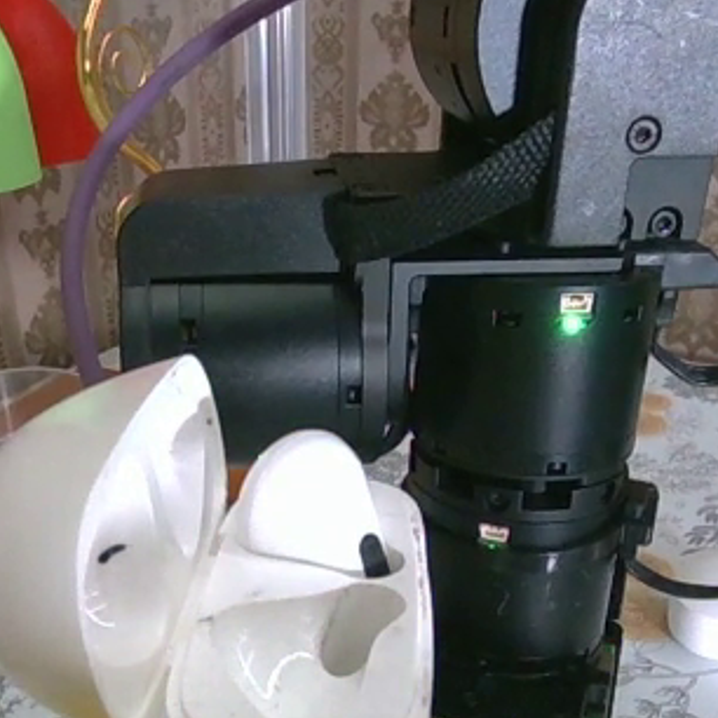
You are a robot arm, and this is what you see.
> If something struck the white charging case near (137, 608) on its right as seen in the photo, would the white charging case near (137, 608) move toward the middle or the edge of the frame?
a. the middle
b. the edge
b.
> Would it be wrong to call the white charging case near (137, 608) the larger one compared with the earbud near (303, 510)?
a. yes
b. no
b.
